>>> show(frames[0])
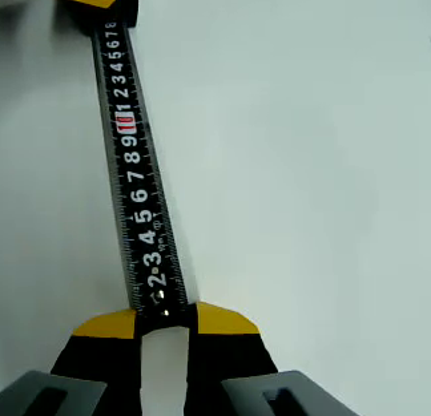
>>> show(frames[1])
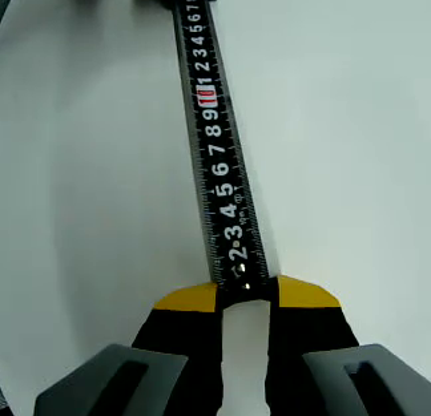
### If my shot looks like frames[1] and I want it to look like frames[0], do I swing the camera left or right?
Right

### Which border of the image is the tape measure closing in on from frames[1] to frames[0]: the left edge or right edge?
Left edge

